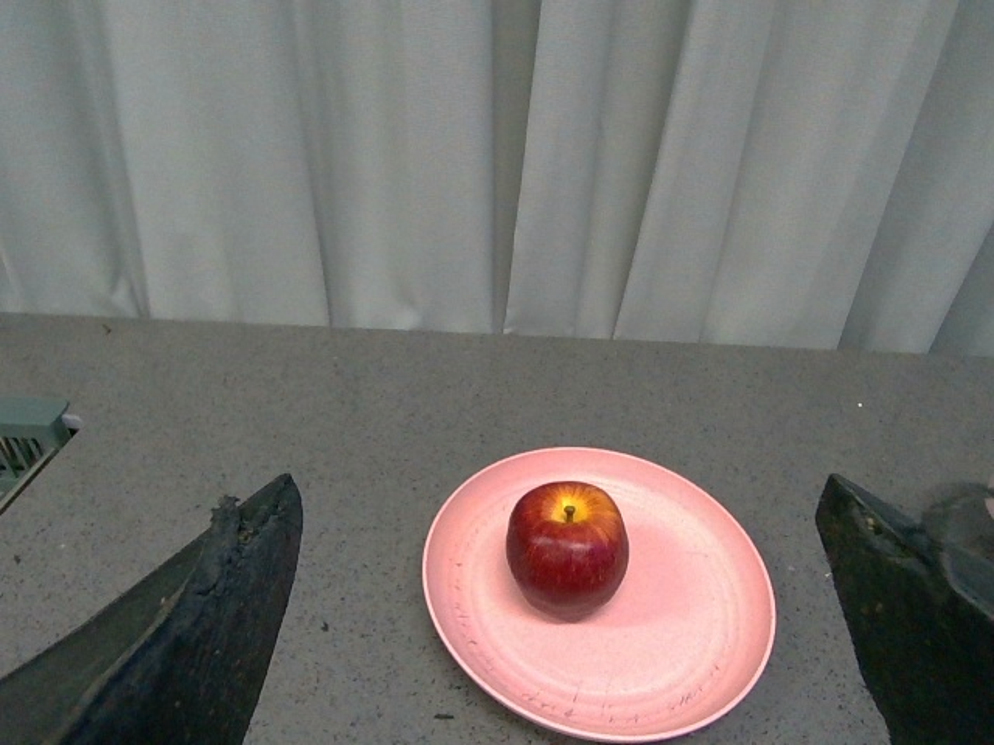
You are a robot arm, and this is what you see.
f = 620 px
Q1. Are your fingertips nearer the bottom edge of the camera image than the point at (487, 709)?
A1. no

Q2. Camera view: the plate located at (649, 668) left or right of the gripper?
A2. right

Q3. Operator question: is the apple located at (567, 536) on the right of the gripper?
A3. yes

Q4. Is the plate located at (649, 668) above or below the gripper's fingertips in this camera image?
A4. below

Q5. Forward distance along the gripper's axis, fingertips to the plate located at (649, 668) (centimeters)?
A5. around 16 centimeters

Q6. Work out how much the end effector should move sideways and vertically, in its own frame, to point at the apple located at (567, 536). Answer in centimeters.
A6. 3 centimeters to the right; 20 centimeters down

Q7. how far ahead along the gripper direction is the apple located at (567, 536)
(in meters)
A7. around 0.19 meters

